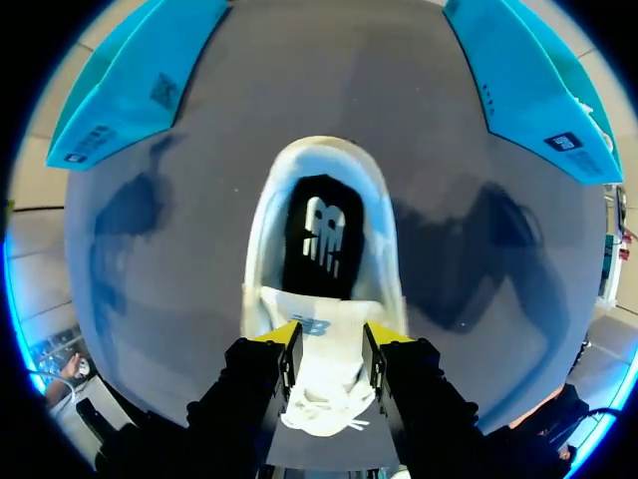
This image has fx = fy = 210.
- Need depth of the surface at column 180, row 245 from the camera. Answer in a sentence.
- The image puts the surface at column 180, row 245 at a depth of 0.200 m.
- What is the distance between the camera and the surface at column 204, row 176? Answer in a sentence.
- In camera coordinates, the surface at column 204, row 176 has a depth of 0.192 m.
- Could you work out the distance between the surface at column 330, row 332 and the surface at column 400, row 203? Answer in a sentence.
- Measured point to point, the surface at column 330, row 332 and the surface at column 400, row 203 are 0.140 m apart.
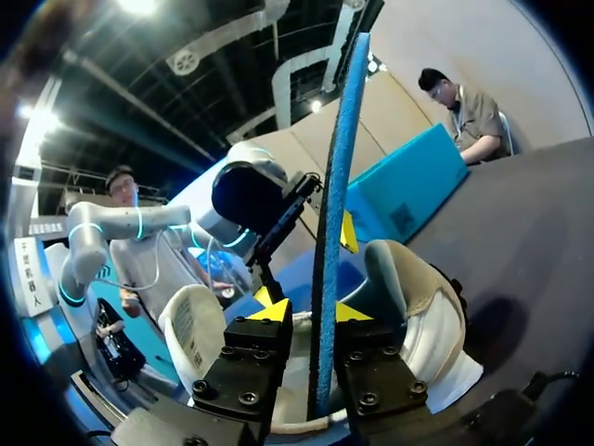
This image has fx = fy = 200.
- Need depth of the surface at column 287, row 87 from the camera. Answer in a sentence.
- The image puts the surface at column 287, row 87 at a depth of 4.487 m.
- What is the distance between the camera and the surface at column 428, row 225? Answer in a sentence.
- In camera coordinates, the surface at column 428, row 225 has a depth of 0.319 m.
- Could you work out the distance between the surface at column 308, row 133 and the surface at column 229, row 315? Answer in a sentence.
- Measured point to point, the surface at column 308, row 133 and the surface at column 229, row 315 are 2.188 m apart.
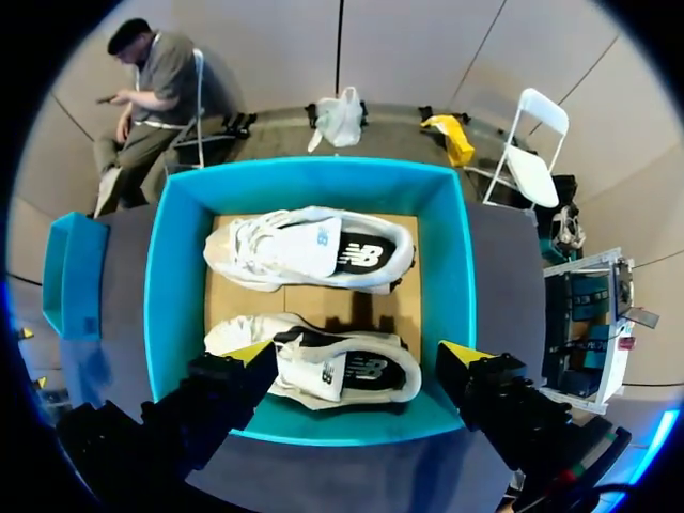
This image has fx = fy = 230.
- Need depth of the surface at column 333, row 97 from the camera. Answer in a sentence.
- The image puts the surface at column 333, row 97 at a depth of 1.178 m.
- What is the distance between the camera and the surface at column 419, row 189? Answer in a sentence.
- In camera coordinates, the surface at column 419, row 189 has a depth of 0.278 m.
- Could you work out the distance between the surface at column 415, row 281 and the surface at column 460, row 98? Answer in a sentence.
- Measured point to point, the surface at column 415, row 281 and the surface at column 460, row 98 are 1.595 m apart.
